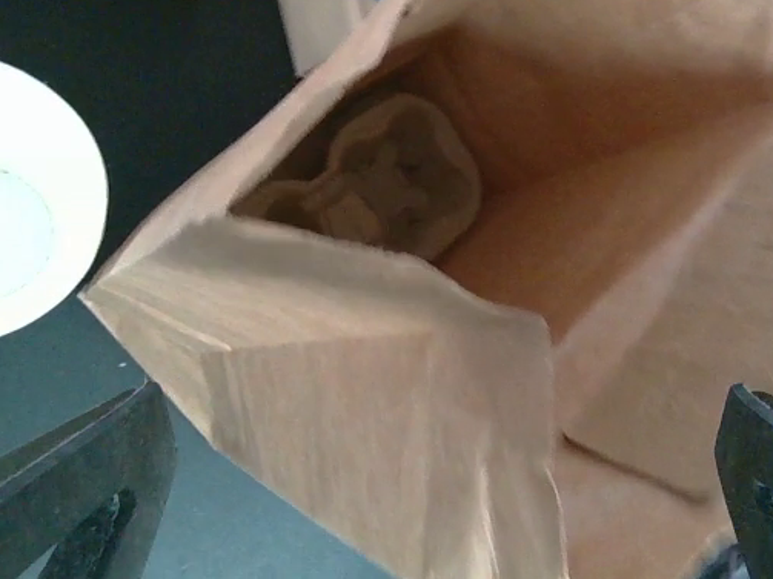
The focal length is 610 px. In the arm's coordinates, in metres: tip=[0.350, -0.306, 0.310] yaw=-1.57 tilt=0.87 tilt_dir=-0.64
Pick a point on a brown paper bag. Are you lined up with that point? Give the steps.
Brown paper bag: pixel (621, 40)
Spot straight below the gripper: (139, 362)
Error right in the image ≈ 0.179 m
Error up in the image ≈ 0.166 m
Image right, in the arm's axes = (cos(yaw), sin(yaw)) = (cos(-1.57), sin(-1.57)) = (0.001, -1.000)
Image up, in the arm's axes = (-sin(yaw), cos(yaw)) = (1.000, 0.001)
Move = error right · image right + error up · image up = 0.179 · (0.001, -1.000) + 0.166 · (1.000, 0.001) = (0.166, -0.179) m
New position = tip + move = (0.350, -0.306) + (0.166, -0.179) = (0.516, -0.485) m
Length of the move = √(0.166² + (-0.179)²) = 0.244 m
Lined up (within 0.02 m)? 0.244 ≥ 0.02, so no
